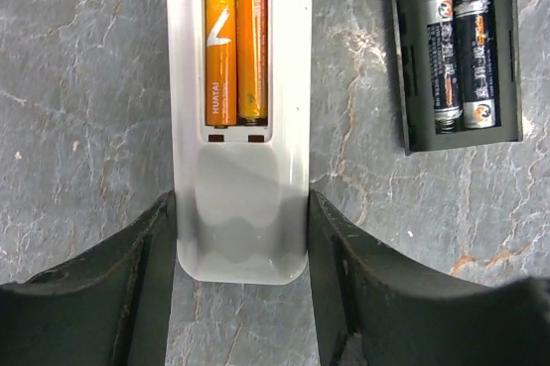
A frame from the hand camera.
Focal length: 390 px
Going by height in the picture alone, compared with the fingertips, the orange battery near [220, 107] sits higher.
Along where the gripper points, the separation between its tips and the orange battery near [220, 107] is 1.3 centimetres.
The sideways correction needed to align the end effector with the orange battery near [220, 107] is 0.7 centimetres to the left.
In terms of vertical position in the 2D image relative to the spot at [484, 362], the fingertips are further up.
